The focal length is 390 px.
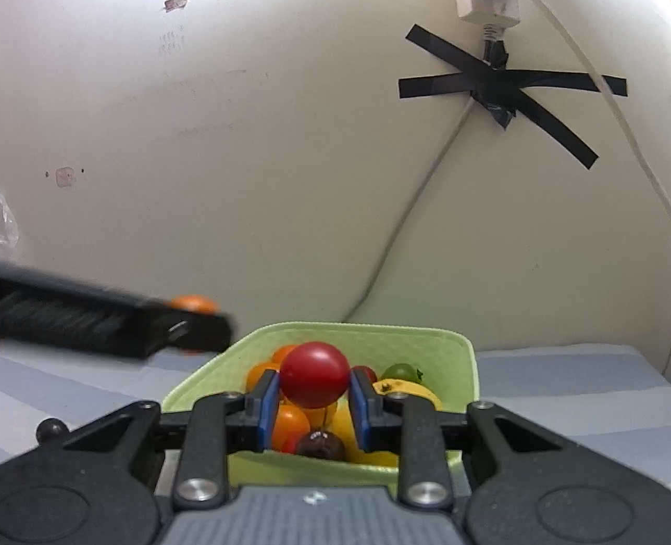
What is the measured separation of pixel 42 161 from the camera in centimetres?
39.1

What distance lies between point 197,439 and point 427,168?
0.302 metres

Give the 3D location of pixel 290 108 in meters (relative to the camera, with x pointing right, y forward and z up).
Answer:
(-0.039, 0.329, 0.150)

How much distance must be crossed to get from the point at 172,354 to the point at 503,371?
1.084 ft

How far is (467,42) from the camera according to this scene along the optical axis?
28.3 cm

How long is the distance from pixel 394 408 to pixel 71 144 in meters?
0.481

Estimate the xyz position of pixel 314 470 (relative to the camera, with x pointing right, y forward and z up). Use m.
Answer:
(-0.008, 0.147, -0.082)

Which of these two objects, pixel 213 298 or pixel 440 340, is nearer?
pixel 440 340

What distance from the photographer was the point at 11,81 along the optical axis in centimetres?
36.8

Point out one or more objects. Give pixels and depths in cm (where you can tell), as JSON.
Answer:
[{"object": "dark round fruit", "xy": [51, 429]}, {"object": "yellow lemon", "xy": [409, 389]}, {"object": "light green basket", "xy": [457, 364], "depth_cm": 25.8}, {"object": "red tomato", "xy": [315, 373], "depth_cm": 13.2}]

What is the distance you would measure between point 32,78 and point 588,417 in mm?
723

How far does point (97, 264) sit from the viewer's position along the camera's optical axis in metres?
0.414

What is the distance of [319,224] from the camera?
0.354m

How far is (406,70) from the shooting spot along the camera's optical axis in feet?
0.991

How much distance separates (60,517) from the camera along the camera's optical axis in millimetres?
38

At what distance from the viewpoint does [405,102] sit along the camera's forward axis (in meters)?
0.311

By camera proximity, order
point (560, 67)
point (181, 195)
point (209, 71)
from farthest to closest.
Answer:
point (181, 195)
point (209, 71)
point (560, 67)

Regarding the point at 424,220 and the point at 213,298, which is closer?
the point at 424,220
